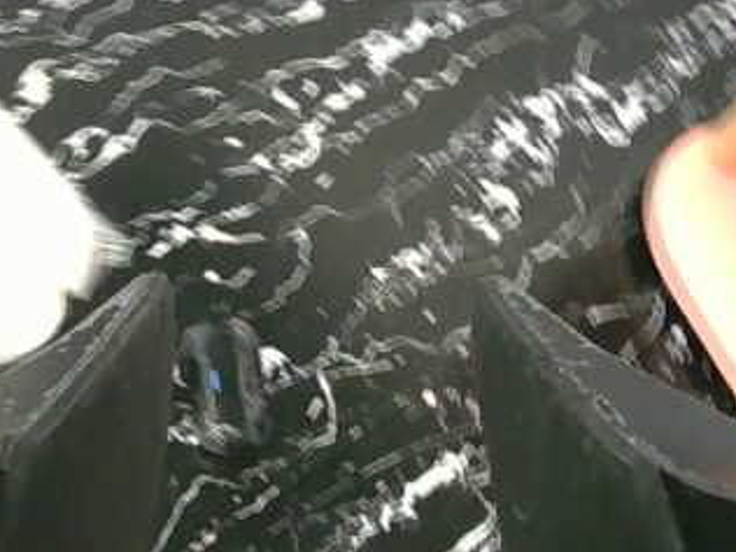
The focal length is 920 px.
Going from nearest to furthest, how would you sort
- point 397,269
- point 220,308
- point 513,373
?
point 513,373
point 220,308
point 397,269

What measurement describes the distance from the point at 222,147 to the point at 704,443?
482 millimetres

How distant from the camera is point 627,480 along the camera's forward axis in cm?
7.5

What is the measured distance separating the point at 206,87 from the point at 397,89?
12.7cm

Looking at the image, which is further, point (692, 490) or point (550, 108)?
point (550, 108)

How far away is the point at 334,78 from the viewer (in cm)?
58.8

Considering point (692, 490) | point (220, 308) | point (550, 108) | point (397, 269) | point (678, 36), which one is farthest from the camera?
point (678, 36)

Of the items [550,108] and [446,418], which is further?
[550,108]

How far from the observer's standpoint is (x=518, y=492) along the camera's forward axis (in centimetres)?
11.9

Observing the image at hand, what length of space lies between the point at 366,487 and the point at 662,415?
1.319 feet

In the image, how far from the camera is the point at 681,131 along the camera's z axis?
655mm

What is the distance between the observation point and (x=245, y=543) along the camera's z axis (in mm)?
452

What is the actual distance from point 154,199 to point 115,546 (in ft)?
1.37

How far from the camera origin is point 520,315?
0.12 metres

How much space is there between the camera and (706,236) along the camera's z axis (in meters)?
0.58

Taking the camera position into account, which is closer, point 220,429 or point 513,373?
point 513,373

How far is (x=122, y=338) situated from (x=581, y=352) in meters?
0.06

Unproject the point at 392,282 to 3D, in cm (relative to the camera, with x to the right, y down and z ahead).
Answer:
(1.4, 0.3, 53.6)

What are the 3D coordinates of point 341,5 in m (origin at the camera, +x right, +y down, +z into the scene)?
(-0.019, -0.187, 0.617)

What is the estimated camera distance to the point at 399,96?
596 millimetres

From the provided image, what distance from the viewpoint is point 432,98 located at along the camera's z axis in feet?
1.98

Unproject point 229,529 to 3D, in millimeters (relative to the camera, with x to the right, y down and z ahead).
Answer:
(-67, 121, 453)

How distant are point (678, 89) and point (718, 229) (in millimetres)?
140
